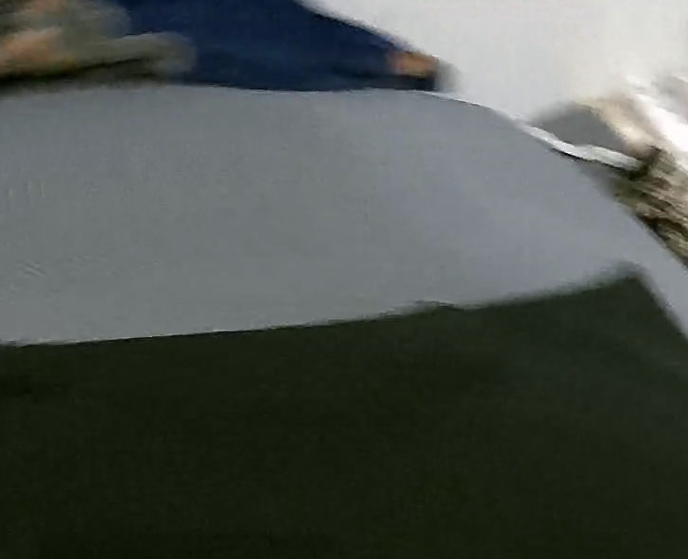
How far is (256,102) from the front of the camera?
0.496 m

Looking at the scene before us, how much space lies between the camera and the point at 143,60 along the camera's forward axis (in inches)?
17.83

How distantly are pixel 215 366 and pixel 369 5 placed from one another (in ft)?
1.928

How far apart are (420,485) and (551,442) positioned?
0.095 metres

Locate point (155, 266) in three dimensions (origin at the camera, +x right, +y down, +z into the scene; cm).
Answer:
(-9.1, -0.8, 27.6)

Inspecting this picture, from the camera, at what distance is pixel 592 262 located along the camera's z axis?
19.19 inches

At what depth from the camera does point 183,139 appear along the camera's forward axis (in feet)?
1.302

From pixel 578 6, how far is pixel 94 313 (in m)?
0.951

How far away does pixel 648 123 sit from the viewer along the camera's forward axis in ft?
3.308

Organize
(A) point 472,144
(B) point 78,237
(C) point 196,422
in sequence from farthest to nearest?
(A) point 472,144 → (B) point 78,237 → (C) point 196,422

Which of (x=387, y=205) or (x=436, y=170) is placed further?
(x=436, y=170)

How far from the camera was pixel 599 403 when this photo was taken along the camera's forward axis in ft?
1.071

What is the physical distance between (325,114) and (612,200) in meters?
0.393

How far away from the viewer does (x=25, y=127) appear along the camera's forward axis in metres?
0.356

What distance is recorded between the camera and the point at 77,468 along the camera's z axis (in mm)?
175

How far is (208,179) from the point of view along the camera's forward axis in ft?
1.180

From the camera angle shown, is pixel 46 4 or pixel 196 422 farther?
pixel 46 4

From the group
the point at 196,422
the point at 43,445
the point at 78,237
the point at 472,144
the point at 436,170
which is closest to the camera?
the point at 43,445

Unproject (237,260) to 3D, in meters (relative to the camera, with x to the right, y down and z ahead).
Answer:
(-0.055, -0.011, 0.302)

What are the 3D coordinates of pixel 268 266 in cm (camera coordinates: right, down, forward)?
(-3.9, -0.7, 30.6)

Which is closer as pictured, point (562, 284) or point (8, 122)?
point (8, 122)

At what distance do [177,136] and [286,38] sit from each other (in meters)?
0.201

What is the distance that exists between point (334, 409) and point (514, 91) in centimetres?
81.7
